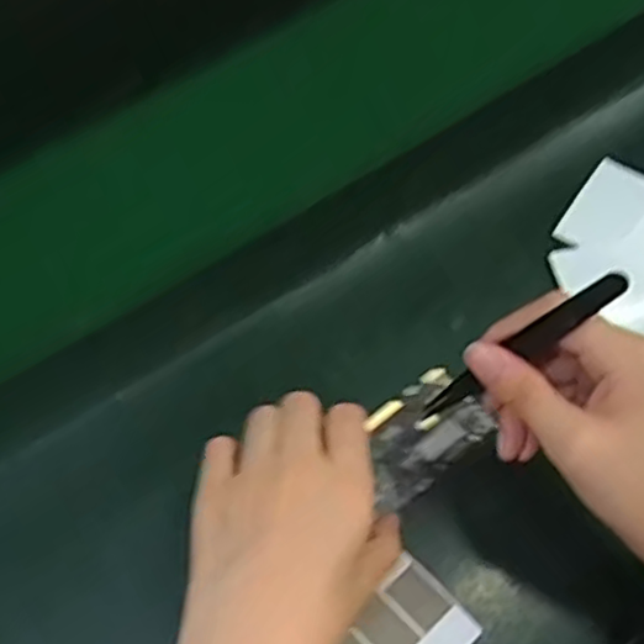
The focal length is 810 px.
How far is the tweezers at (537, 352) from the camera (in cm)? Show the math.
Edges: (424, 414), (628, 285)
True span across the view: about 10.6 cm
Apparent span = sqrt((628 - 424)^2 + (414 - 285)^2) = 241 px
Distance from the camera = focal length * true span / apparent span = 810 * 10.6 / 241 = 35.6 cm
